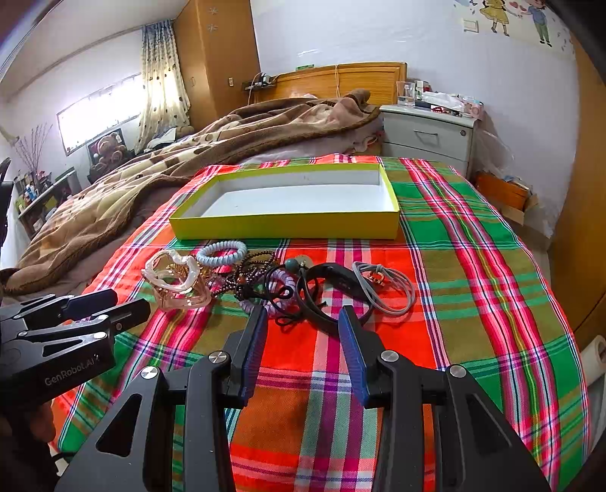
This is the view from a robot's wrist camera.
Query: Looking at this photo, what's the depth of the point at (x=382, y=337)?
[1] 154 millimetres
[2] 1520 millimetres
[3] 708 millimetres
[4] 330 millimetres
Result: 1
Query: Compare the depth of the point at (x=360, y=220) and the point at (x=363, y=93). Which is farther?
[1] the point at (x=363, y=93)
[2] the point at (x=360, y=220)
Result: 1
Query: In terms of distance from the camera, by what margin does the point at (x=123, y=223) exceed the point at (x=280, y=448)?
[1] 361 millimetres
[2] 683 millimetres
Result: 1
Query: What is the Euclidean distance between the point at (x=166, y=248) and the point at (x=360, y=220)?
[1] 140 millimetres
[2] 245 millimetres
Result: 2
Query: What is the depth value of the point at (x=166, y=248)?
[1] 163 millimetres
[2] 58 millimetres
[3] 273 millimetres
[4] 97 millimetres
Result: 3
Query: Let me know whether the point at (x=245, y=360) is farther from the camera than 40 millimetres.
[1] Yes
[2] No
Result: 1
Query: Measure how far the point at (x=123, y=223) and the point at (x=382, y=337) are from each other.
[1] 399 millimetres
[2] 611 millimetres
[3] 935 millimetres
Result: 2
